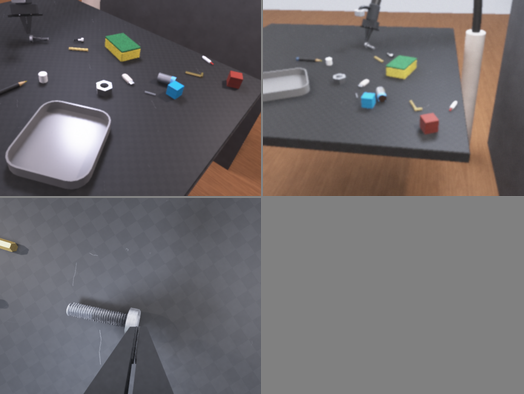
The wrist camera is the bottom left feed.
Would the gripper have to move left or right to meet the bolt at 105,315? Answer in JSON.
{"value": "left"}
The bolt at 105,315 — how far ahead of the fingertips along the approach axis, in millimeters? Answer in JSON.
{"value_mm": 15}
